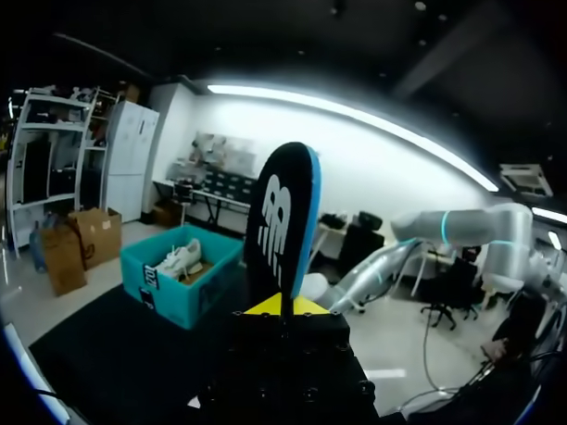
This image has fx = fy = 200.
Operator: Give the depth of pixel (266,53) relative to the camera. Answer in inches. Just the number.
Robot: 94.7
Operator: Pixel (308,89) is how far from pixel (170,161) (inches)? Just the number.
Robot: 106.2
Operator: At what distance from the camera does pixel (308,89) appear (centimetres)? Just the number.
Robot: 249.6
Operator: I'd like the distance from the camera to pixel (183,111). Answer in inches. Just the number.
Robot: 118.0
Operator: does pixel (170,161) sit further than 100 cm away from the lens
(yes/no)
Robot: yes
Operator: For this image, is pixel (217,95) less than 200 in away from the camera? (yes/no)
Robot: yes
